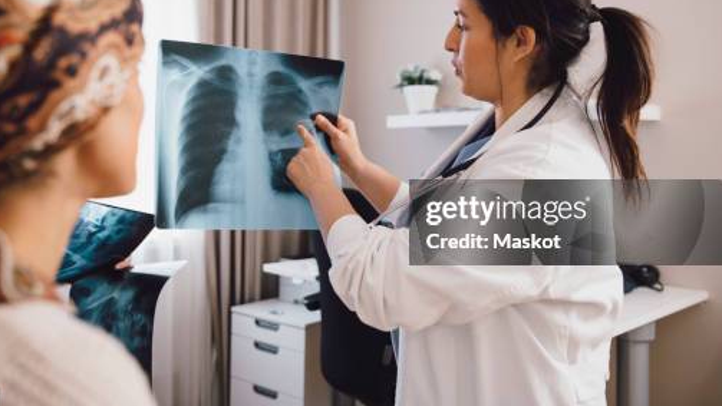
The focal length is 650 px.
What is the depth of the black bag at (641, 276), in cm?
212.9
